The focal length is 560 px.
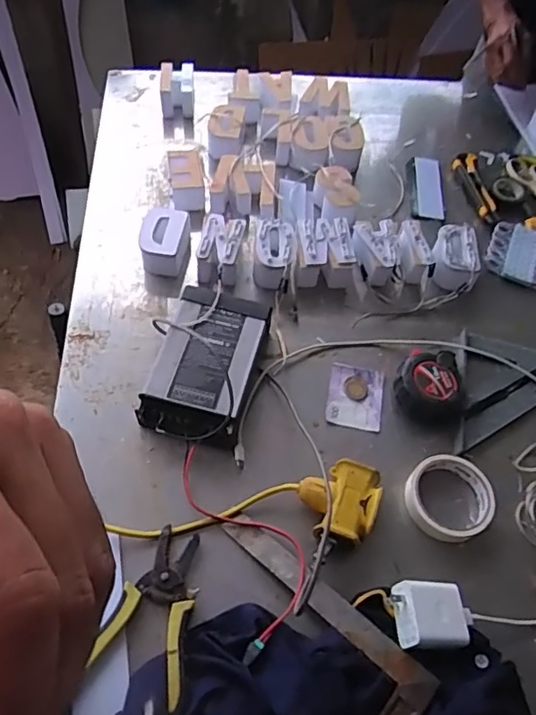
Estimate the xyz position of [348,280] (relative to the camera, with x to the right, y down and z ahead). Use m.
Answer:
(0.111, -0.106, 0.767)

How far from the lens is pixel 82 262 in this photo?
753mm

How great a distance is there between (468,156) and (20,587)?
3.196ft

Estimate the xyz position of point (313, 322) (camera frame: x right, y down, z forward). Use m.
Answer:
(0.061, -0.048, 0.756)

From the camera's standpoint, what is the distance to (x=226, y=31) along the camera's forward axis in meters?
1.64

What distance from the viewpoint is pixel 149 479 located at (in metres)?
0.62

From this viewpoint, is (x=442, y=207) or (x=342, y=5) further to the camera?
(x=342, y=5)

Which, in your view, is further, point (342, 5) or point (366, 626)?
point (342, 5)

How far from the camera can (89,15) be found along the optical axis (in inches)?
62.08

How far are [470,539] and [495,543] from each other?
0.03 m

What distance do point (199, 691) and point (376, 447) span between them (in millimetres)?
309

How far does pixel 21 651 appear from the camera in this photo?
0.11 m

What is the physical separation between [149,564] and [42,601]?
0.47m

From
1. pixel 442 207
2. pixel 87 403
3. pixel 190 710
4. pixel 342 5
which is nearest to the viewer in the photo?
pixel 190 710

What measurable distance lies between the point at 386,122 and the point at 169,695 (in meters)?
0.94

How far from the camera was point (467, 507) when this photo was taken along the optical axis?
0.61 m

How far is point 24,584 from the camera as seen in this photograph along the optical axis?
0.11m

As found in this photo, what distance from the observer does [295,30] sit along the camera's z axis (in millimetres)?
1614

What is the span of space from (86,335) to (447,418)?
453 millimetres

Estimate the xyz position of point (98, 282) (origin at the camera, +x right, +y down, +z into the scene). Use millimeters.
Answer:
(-224, -99, 740)

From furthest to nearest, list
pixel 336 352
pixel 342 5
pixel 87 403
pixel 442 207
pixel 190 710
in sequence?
pixel 342 5
pixel 442 207
pixel 336 352
pixel 87 403
pixel 190 710

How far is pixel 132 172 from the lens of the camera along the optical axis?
865 millimetres

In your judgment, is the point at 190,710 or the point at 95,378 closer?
the point at 190,710
